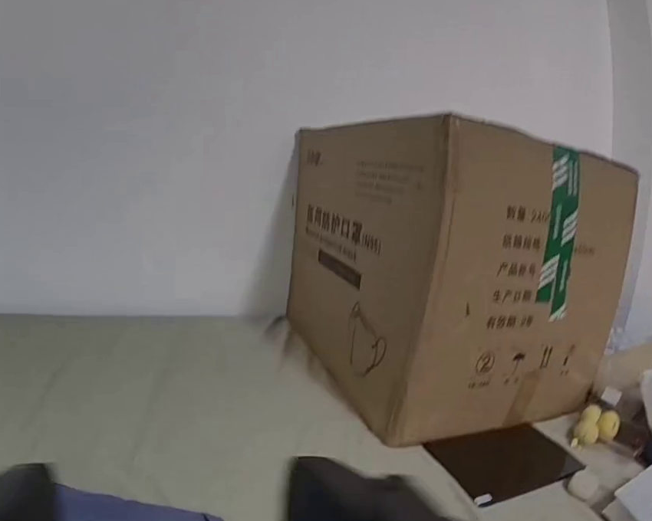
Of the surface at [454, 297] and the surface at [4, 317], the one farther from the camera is the surface at [4, 317].
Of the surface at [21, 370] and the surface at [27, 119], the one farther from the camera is the surface at [27, 119].
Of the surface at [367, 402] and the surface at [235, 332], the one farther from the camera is the surface at [235, 332].
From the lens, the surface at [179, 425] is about 61.1 centimetres away.
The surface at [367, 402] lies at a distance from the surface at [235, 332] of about 41.3 centimetres.
